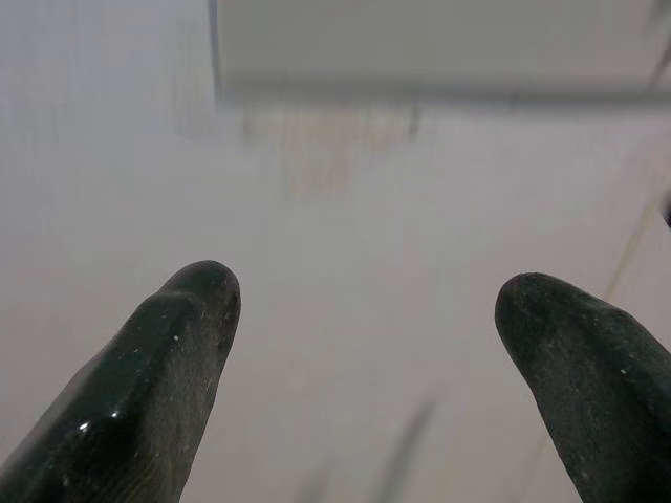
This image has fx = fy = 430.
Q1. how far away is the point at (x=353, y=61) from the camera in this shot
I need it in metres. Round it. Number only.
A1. 0.16

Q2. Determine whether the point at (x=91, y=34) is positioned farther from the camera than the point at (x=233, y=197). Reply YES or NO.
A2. NO

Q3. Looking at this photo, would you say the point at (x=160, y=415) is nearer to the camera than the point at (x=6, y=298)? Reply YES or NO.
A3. YES

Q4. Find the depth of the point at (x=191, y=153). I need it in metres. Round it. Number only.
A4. 0.17

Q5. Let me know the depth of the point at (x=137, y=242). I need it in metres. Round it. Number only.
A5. 0.19

